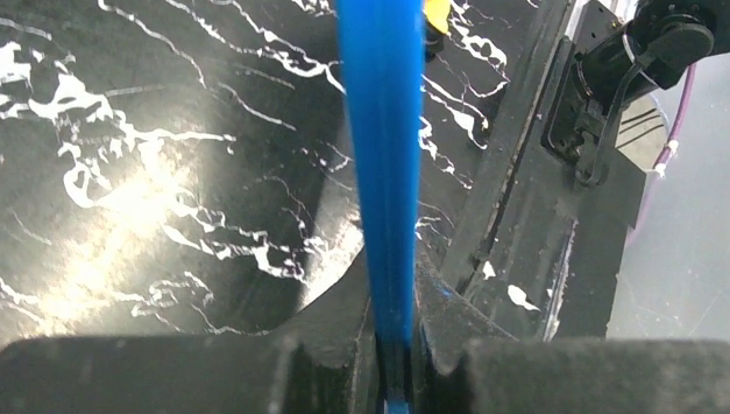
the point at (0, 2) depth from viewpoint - 11 inches
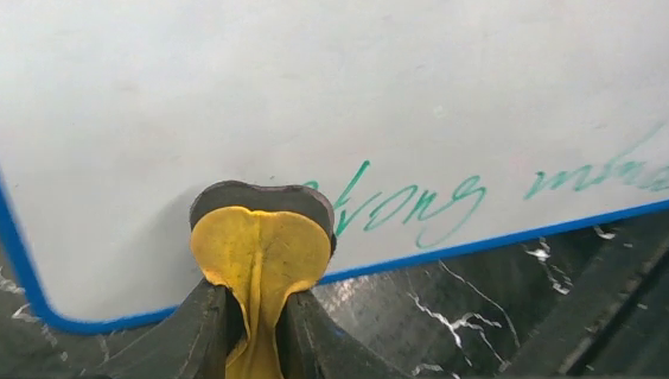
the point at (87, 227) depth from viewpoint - 5 inches
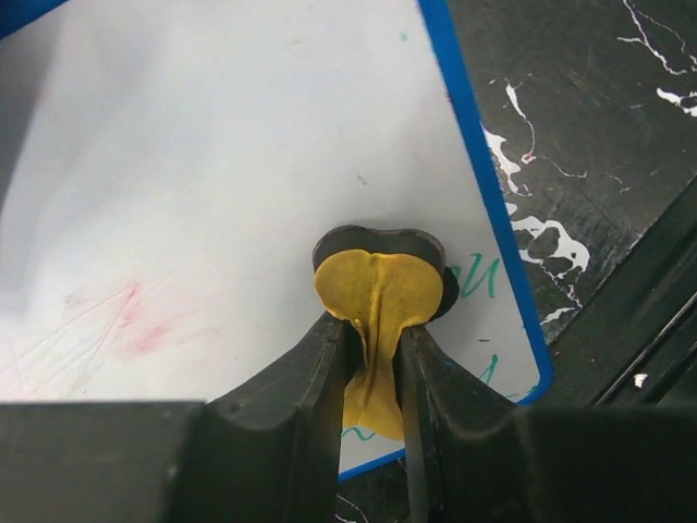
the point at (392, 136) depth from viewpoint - 4 inches
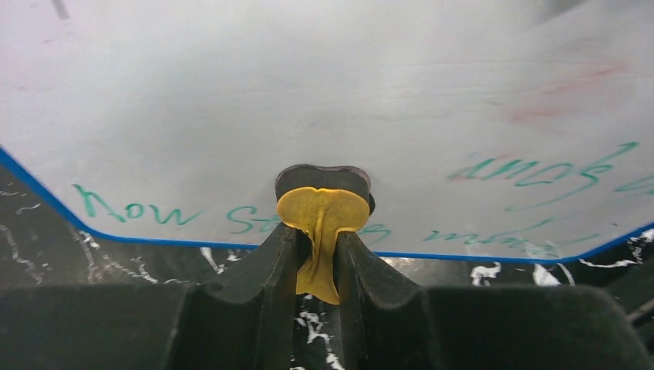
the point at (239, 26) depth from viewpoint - 3 inches
